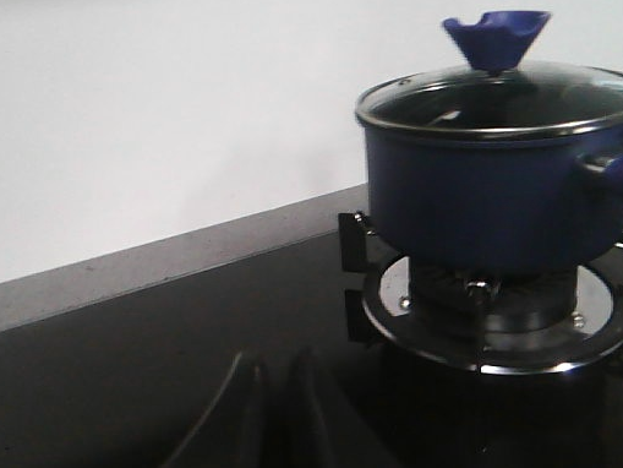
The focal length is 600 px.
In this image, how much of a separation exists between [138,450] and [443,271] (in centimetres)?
21.0

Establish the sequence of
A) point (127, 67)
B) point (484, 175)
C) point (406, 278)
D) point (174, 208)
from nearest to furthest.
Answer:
point (484, 175)
point (406, 278)
point (127, 67)
point (174, 208)

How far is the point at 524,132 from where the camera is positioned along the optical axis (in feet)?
1.00

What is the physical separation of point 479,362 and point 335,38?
0.38 metres

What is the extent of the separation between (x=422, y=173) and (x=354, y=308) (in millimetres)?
140

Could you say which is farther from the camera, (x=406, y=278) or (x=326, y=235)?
(x=326, y=235)

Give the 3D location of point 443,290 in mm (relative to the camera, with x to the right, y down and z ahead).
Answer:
(84, 36, 389)

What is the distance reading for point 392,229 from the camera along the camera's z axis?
0.38 metres

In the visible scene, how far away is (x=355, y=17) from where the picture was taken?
0.62 metres

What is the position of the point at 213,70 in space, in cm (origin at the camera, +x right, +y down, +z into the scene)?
(-9.2, -15.3, 56.0)

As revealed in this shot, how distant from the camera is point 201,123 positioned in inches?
22.49

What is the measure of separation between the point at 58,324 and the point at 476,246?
309mm

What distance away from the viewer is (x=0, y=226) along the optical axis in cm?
51.5

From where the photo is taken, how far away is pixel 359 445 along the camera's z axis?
7.6cm

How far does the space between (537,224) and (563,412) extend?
0.10 metres

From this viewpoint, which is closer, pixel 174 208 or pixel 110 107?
pixel 110 107

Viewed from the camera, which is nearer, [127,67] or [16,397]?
[16,397]

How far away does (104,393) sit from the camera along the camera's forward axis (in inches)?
14.87

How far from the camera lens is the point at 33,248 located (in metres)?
0.53

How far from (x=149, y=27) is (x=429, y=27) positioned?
0.31 m

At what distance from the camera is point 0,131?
49.0 cm

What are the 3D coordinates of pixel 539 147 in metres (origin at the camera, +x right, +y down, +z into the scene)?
(0.113, -0.043, 0.309)

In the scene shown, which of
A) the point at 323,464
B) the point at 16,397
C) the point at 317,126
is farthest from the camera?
the point at 317,126
